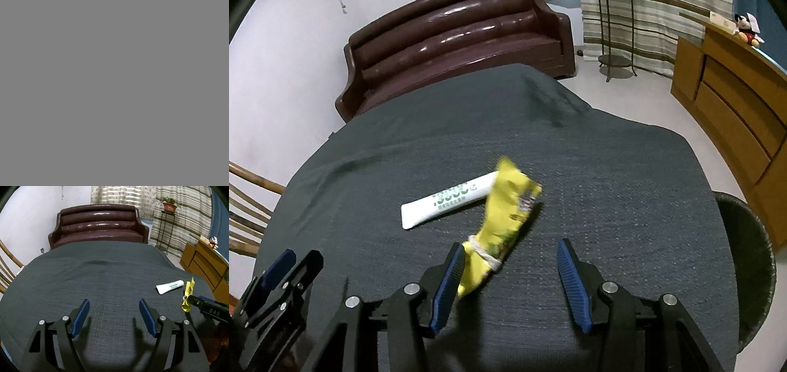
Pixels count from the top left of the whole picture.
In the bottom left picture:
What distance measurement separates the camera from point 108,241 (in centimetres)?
44.0

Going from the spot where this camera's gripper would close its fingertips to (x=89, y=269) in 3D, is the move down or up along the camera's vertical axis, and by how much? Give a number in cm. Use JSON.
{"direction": "up", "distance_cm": 5.9}

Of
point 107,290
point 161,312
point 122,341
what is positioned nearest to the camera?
point 122,341

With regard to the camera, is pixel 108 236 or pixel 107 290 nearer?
pixel 107 290

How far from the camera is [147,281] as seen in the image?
0.671 ft

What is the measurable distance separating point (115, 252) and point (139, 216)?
73.55 inches

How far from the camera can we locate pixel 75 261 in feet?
0.83

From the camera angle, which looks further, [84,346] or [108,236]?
[108,236]

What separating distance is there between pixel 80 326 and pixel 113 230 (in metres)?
1.85

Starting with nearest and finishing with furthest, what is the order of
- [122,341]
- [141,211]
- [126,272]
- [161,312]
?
[122,341]
[161,312]
[126,272]
[141,211]

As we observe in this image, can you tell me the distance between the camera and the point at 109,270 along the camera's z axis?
230 mm

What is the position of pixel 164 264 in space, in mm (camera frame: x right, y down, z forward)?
(198, -55, 311)

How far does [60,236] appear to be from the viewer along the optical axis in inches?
54.33

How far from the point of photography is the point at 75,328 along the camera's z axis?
0.207 ft

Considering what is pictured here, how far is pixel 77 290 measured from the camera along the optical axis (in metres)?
0.18

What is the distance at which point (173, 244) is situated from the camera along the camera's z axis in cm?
156.0

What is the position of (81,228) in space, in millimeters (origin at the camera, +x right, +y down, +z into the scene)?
(-688, -1031, 1502)

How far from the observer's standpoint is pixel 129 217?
1628mm

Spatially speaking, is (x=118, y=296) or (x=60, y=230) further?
(x=60, y=230)

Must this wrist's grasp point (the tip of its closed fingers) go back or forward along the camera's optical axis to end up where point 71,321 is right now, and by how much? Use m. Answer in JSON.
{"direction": "back", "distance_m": 0.063}

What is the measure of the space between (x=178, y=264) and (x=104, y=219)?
1.80m

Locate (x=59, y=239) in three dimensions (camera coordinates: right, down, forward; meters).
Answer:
(-1.059, -0.752, 1.322)

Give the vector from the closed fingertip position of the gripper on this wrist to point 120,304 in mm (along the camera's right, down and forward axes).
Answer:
(11, 13, 27)

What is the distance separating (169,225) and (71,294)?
2.08m

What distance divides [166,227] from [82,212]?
183.8 centimetres

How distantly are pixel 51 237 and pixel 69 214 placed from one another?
2.390 feet

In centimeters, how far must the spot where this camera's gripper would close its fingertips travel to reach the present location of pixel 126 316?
3.6
